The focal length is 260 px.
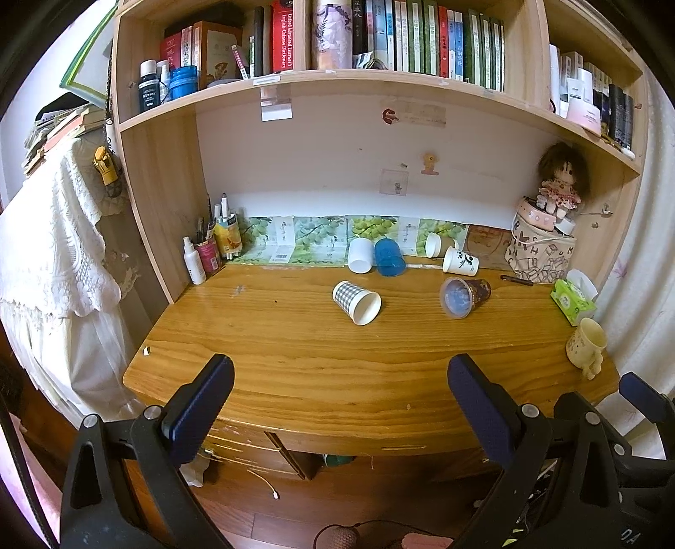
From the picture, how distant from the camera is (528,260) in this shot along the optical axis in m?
0.585

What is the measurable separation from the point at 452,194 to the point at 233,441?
82.8cm

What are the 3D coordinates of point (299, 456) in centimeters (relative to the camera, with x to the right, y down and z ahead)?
(-10.8, 48.5, 60.6)

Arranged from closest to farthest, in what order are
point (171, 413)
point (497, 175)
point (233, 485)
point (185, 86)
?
1. point (171, 413)
2. point (185, 86)
3. point (497, 175)
4. point (233, 485)

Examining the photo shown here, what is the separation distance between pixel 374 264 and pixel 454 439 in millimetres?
461

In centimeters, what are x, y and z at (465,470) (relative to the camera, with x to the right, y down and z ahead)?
(45.4, 66.6, 66.3)

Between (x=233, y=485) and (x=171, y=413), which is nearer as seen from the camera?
(x=171, y=413)

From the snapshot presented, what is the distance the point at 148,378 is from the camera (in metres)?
0.384

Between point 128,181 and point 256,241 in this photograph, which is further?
point 256,241

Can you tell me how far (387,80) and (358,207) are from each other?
428 millimetres

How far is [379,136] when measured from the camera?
567 mm

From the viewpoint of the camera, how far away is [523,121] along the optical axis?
18.37 inches

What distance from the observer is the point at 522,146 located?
1.680ft

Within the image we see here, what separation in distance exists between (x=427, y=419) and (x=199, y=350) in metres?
0.433

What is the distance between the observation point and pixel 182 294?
58.9 cm

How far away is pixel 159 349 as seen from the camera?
445mm

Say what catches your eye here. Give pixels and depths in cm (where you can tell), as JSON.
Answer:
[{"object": "cream mug", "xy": [586, 346]}, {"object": "clear lid", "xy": [464, 295]}, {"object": "panda-print paper cup", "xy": [459, 261], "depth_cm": 60.9}, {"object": "white cup", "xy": [361, 254], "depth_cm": 63.5}, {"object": "wooden desk", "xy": [295, 372], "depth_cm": 42.3}, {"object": "blue cup", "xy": [388, 256], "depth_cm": 64.3}]

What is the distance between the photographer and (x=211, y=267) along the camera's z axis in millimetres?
652
